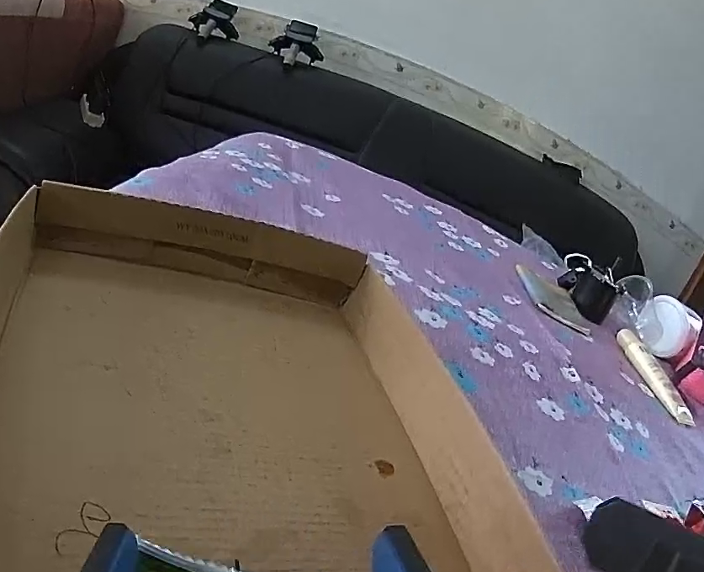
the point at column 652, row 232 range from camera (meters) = 1.77
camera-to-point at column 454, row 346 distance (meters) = 0.36
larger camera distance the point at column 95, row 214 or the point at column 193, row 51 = point at column 193, row 51
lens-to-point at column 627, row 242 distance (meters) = 1.61
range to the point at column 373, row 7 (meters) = 1.57
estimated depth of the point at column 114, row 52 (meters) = 1.45
